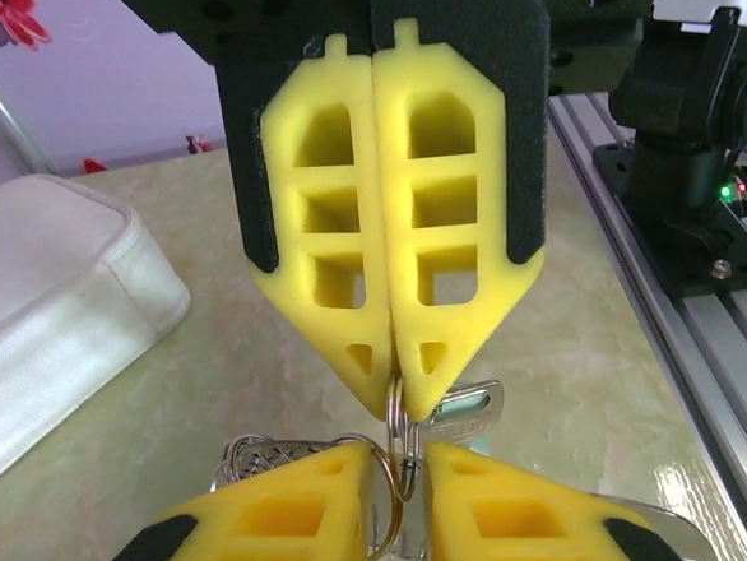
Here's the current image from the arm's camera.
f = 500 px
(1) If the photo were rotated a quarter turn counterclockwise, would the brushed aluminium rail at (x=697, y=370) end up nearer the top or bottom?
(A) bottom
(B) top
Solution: B
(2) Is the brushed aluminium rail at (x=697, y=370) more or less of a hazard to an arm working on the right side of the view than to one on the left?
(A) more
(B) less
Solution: A
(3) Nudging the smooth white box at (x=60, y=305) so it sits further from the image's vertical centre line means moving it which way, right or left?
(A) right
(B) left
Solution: B
